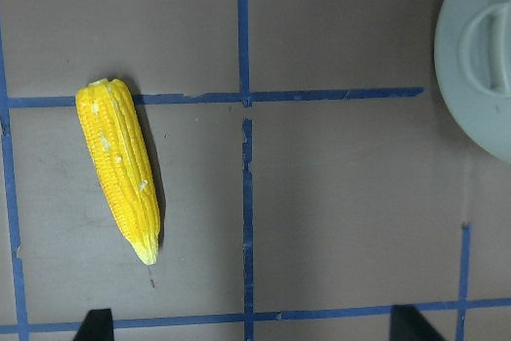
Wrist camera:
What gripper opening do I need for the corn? 4.8 cm
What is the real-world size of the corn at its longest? 18.9 cm
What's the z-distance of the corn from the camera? 40.1 cm
